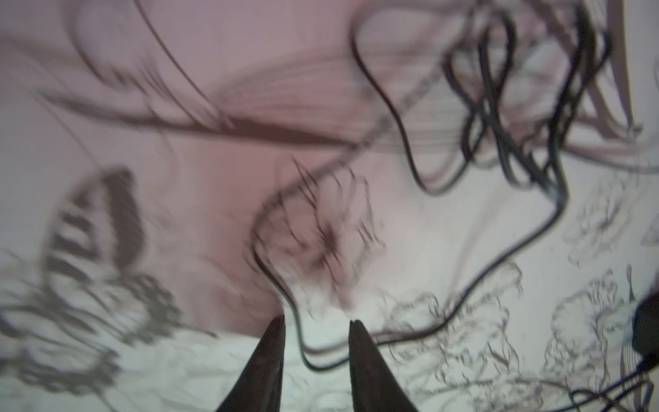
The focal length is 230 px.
[request] How far away from the viewer does point 459,50 sit?
[reply] Approximately 8.2 cm.
[request] Is point 51,279 nearer than 3 cm to the camera or not? (yes/no)
[reply] No.
[request] Point 211,204 and point 417,341: which of them is farther from the lens?
[reply] Point 417,341.
